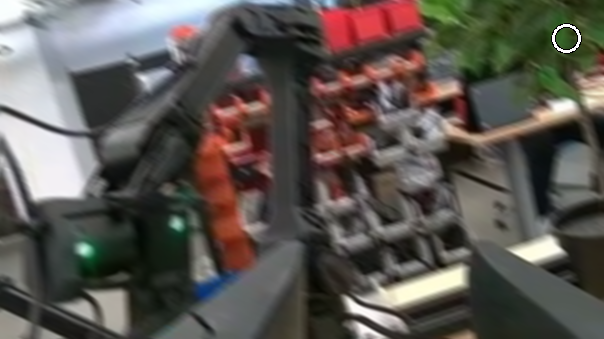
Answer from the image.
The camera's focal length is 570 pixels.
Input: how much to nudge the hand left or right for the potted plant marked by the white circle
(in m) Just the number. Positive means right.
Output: 0.187
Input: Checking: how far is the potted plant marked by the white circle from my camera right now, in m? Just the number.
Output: 0.474
